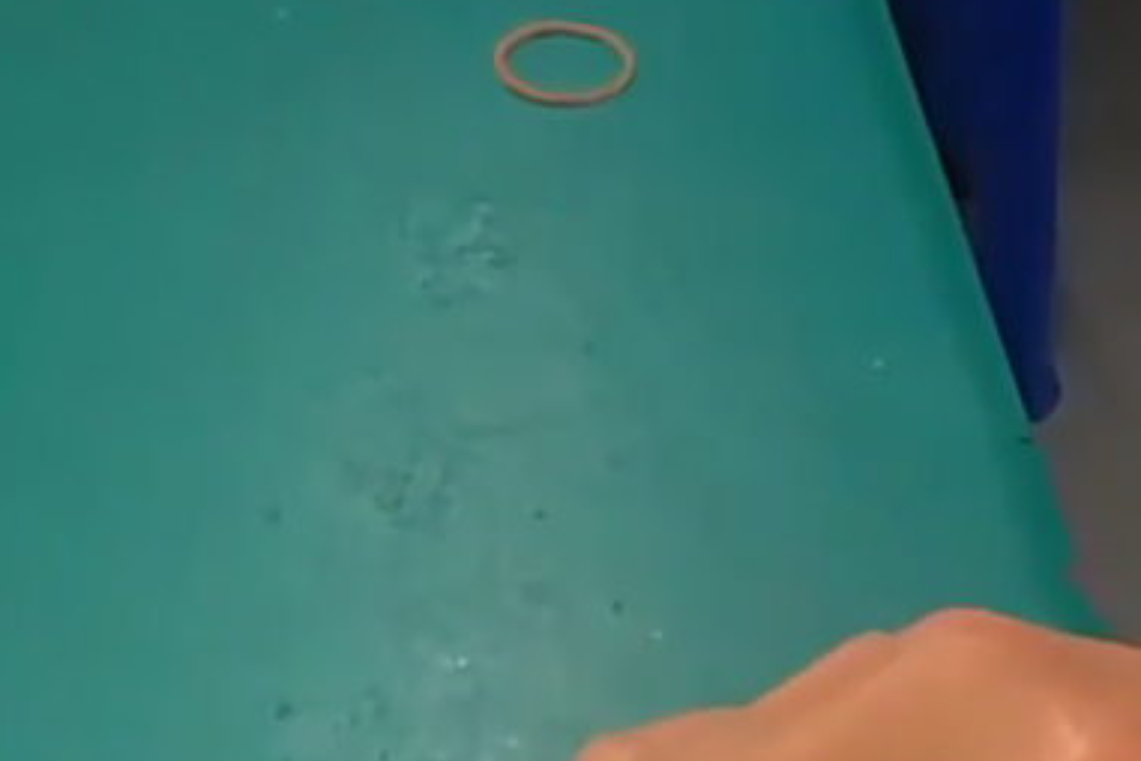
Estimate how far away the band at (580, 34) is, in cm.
41.3
